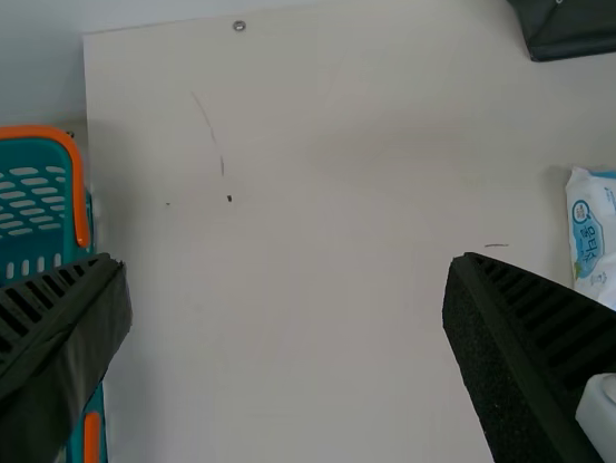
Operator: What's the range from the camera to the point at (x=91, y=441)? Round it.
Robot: 29 centimeters
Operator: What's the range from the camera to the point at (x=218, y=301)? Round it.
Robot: 39 centimeters
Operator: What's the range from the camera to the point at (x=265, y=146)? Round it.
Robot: 43 centimeters
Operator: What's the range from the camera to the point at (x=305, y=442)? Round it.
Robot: 35 centimeters
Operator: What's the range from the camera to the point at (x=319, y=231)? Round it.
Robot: 41 centimeters
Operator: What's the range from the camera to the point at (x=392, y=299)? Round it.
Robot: 39 centimeters
